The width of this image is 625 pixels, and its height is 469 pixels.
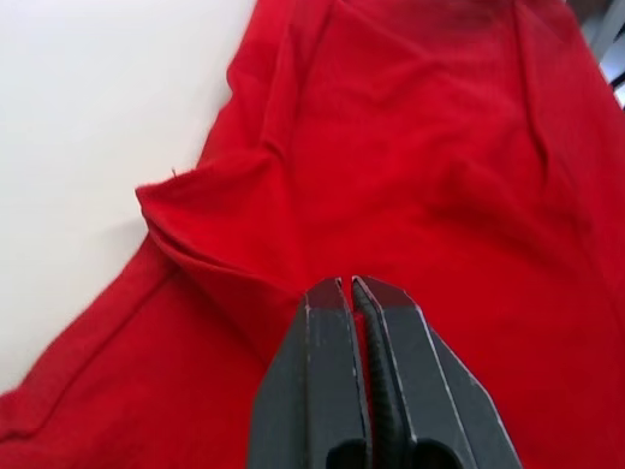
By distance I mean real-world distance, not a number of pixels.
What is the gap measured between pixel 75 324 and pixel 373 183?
13.0 centimetres

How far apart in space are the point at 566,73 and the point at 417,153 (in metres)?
0.13

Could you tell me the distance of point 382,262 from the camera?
0.581ft

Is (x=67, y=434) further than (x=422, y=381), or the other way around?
(x=67, y=434)

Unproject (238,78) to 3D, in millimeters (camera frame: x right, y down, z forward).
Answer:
(-41, -85, 261)

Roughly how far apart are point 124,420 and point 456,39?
0.28m

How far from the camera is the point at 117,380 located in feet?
0.45

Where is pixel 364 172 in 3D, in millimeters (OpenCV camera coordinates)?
(23, -27, 213)

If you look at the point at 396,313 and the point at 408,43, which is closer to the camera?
the point at 396,313

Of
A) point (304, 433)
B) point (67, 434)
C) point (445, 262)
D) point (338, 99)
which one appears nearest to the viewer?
point (304, 433)

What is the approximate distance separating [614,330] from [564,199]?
2.49 inches

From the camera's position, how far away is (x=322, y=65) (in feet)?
0.87

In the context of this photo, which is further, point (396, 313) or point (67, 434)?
point (67, 434)

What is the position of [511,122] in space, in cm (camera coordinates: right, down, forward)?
(10.3, -5.8, 25.0)

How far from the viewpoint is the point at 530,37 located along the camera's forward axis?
30.4cm

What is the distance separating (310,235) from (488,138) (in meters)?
0.11

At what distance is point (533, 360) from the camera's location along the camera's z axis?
16.1 cm

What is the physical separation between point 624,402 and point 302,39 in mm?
228

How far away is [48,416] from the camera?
0.421 ft

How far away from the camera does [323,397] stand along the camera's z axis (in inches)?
2.39

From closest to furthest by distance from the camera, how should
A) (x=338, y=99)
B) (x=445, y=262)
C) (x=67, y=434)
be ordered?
(x=67, y=434)
(x=445, y=262)
(x=338, y=99)

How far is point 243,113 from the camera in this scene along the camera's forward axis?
0.765 feet

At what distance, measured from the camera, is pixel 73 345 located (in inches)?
5.76
